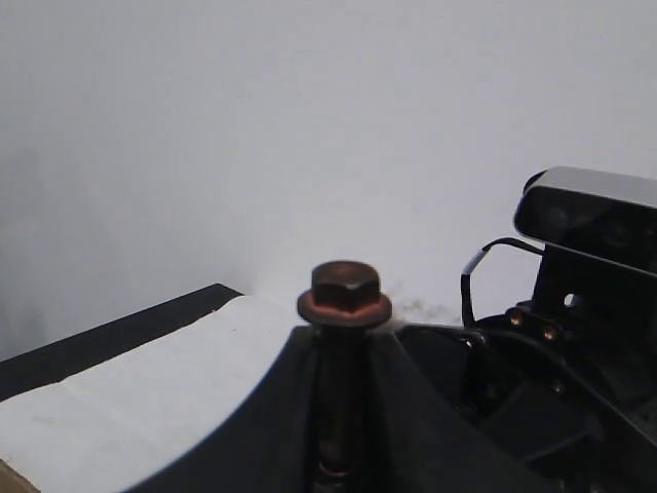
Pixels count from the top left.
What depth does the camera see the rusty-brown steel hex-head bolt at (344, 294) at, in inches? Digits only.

4.2

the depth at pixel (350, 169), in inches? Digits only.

28.0

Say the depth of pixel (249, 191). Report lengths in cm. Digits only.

79.5

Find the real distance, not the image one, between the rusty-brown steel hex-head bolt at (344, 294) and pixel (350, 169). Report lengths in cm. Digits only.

61.4

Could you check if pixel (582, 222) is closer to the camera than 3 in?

No.

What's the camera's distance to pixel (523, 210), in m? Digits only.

0.190

